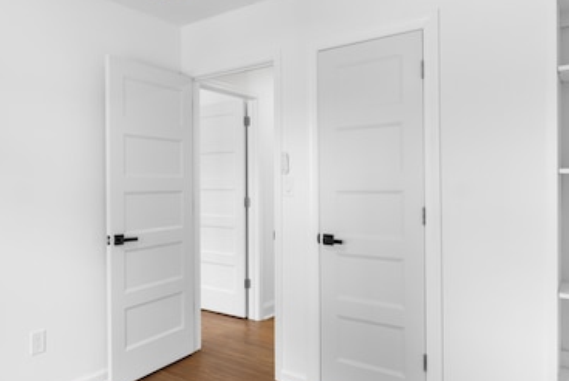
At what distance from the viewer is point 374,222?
2.74 meters

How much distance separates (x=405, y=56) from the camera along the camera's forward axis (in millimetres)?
2617

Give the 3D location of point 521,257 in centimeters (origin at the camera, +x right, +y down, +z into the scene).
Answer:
(113, 32, 231)

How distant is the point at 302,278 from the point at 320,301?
0.19m

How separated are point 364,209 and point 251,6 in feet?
5.32

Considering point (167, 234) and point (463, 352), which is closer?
point (463, 352)

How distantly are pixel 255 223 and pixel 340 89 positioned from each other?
1.97 metres

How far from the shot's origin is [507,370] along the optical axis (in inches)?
92.5

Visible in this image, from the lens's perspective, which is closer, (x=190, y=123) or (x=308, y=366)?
(x=308, y=366)

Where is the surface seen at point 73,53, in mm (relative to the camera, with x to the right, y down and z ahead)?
(-1346, -872, 2789)

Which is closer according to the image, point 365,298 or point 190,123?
point 365,298

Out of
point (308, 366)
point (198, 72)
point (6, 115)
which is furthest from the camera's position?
point (198, 72)

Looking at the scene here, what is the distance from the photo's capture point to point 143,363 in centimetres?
307

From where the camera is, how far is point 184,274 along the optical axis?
3460 millimetres

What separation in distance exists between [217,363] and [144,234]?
1.12 meters

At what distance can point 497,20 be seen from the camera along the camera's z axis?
2.36 m

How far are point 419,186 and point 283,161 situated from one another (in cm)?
88

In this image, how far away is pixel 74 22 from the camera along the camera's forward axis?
2.80m

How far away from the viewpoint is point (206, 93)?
467cm

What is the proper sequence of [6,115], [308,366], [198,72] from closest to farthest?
1. [6,115]
2. [308,366]
3. [198,72]

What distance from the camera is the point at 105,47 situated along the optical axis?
299cm

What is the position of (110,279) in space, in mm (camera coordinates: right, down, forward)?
(-1114, 564, 2832)

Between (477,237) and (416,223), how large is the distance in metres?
0.31
